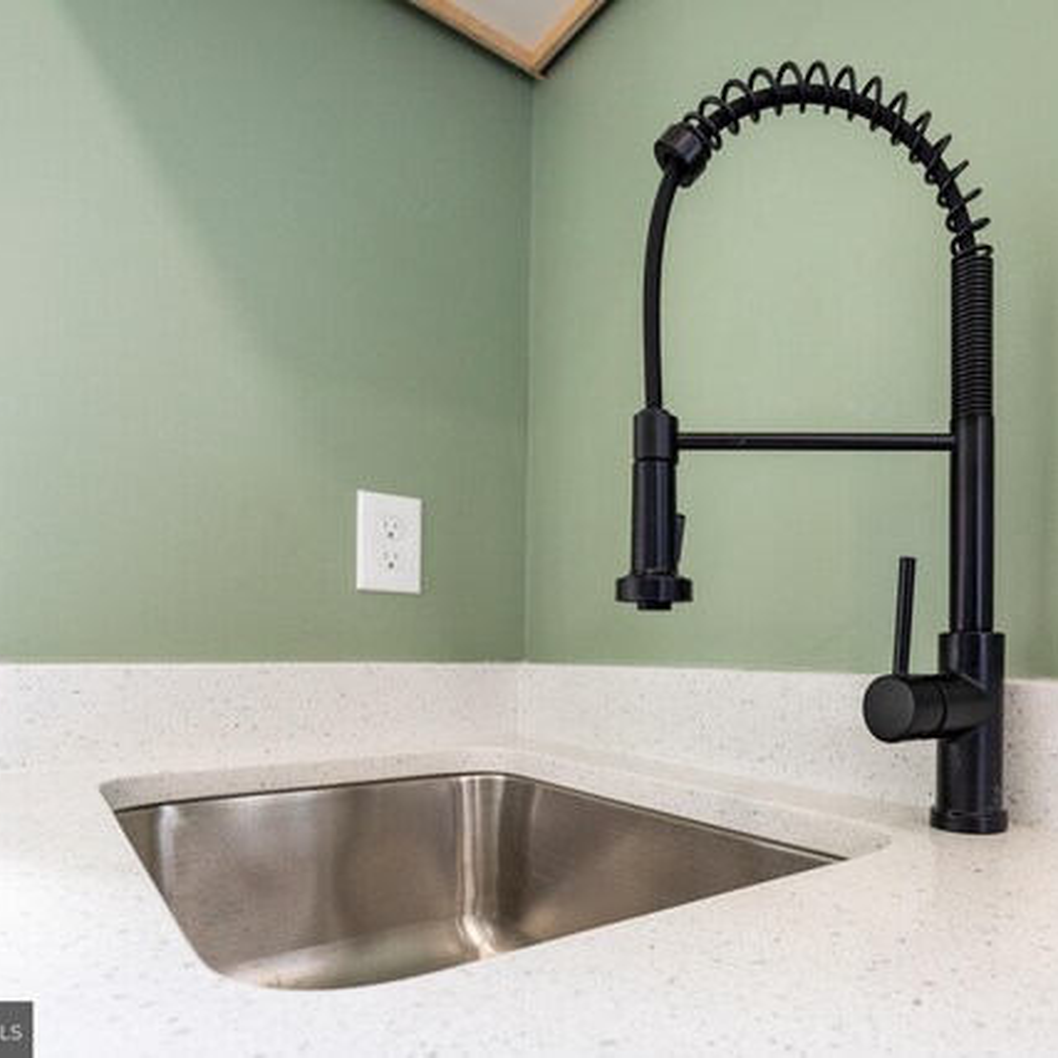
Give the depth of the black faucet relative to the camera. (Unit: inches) 25 in
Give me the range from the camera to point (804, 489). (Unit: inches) 35 in
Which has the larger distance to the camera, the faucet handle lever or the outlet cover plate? The outlet cover plate
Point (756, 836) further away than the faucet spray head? Yep
